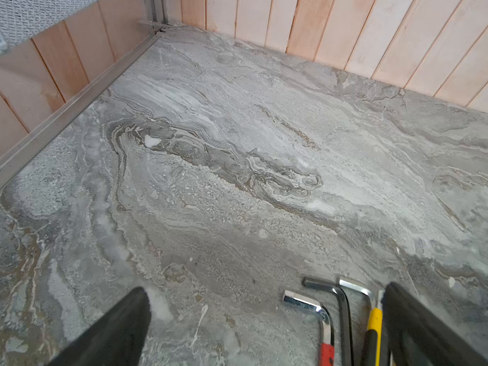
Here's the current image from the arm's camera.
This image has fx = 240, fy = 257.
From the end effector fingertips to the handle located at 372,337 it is 171 millimeters.
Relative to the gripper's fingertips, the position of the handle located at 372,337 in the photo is lower.
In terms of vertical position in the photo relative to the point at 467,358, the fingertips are further up.
